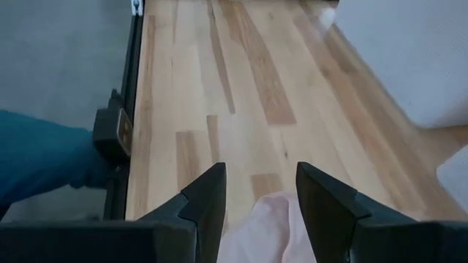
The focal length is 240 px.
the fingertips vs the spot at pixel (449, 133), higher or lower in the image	Lower
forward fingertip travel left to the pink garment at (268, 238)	10.0 centimeters
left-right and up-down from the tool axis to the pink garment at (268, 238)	Right: 2.3 centimeters / down: 13.9 centimeters
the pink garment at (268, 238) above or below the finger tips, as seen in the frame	Below
